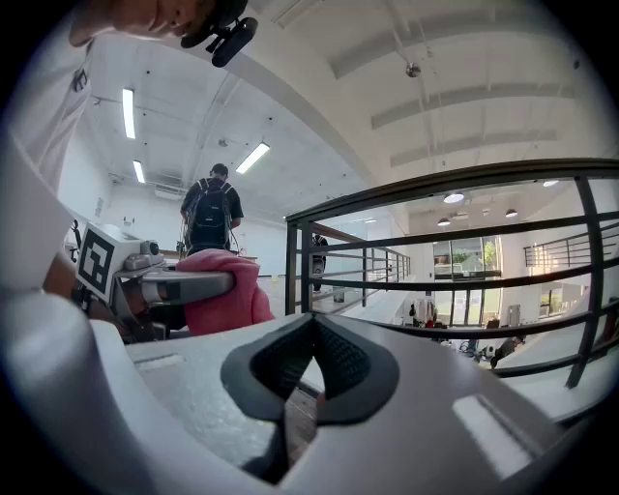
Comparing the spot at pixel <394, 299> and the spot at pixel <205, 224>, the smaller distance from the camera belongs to the spot at pixel <205, 224>.
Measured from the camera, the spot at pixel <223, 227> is 115 cm away.
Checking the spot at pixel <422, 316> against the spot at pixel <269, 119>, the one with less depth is the spot at pixel <269, 119>.
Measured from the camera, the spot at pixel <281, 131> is 283 cm away.
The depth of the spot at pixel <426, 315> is 529 cm.
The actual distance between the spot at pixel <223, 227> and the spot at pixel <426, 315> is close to 793 cm.
